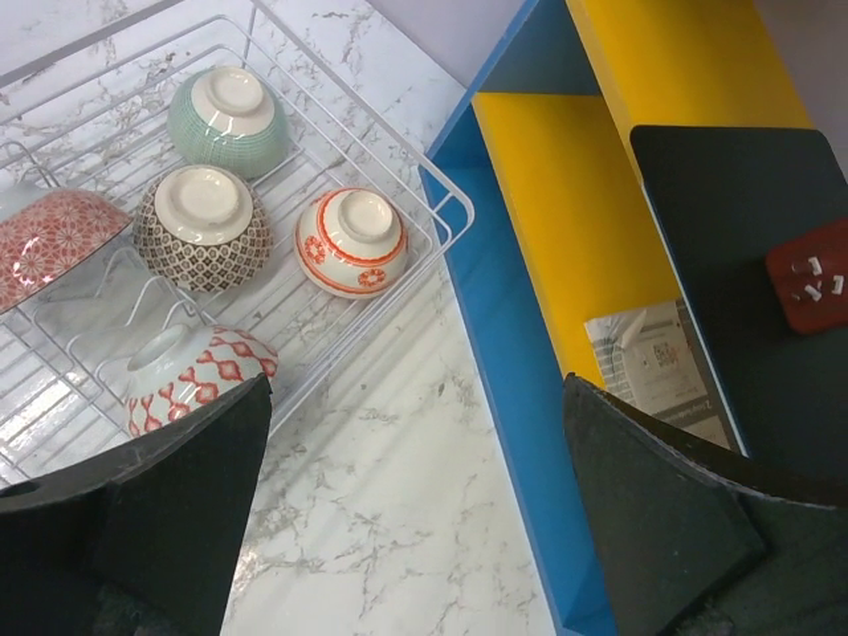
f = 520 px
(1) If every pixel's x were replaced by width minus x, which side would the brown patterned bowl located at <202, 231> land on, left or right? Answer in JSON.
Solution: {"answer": "right"}
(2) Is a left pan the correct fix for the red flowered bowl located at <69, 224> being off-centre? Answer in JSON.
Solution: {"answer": "yes"}
